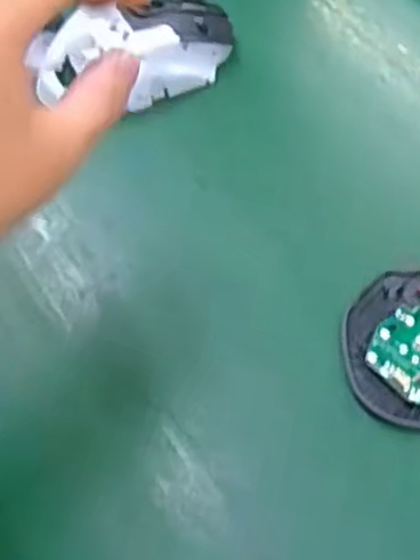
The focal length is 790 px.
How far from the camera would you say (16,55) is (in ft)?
0.807

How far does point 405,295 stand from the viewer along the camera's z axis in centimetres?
36.5

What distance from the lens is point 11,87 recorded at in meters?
0.246

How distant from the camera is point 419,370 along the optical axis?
1.115 ft

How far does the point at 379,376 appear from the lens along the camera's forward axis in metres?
0.341

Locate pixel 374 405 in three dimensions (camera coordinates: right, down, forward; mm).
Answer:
(72, 54, 340)

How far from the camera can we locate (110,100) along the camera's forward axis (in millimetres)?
275

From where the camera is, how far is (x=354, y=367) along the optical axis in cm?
34.7

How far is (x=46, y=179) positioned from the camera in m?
0.264

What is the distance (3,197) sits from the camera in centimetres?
25.6
